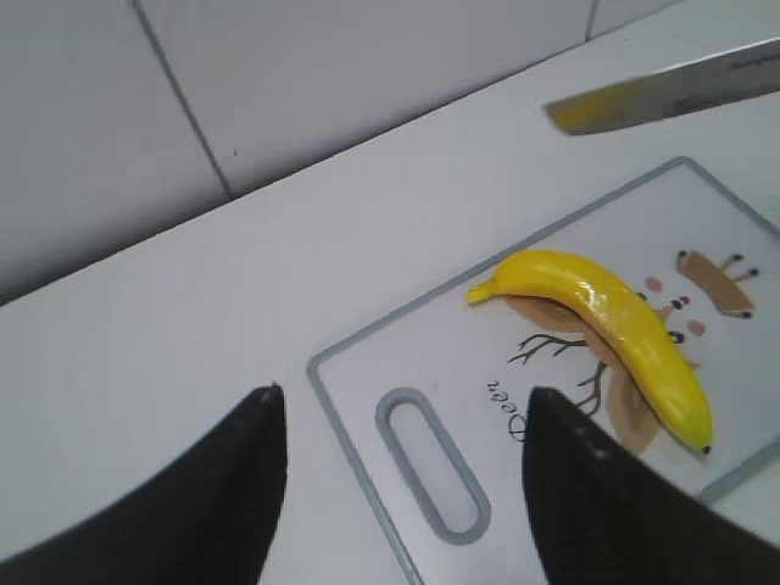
Input: Seen from the wrist camera, should the robot steer its gripper right or left to retreat from the banana?
Output: Left.
Input: Suppose the picture were reflected as in a mirror. Where would the banana sit relative to the gripper, left or right?
Output: Left.
